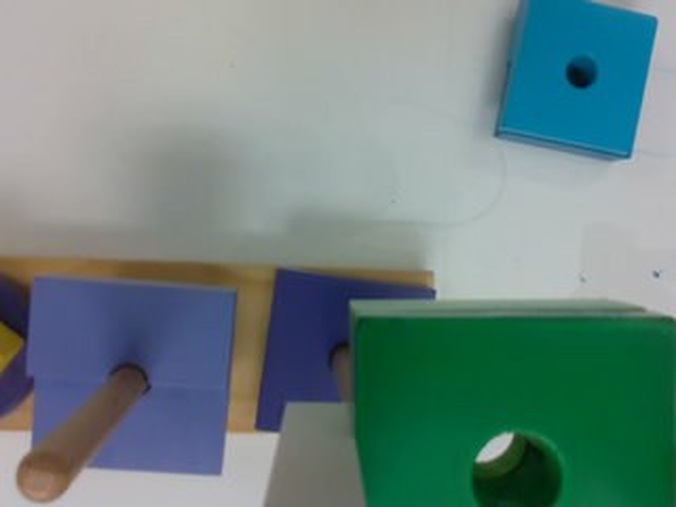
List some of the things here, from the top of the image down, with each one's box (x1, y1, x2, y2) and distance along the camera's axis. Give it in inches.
- blue square block: [496, 0, 657, 161], 13.6 in
- wooden peg board: [0, 258, 433, 433], 13.0 in
- dark purple block: [256, 268, 435, 431], 12.5 in
- blue square block: [27, 277, 237, 475], 9.9 in
- dark purple block: [0, 277, 34, 418], 11.9 in
- yellow block: [0, 323, 25, 374], 11.5 in
- dark purple block: [34, 378, 228, 475], 10.5 in

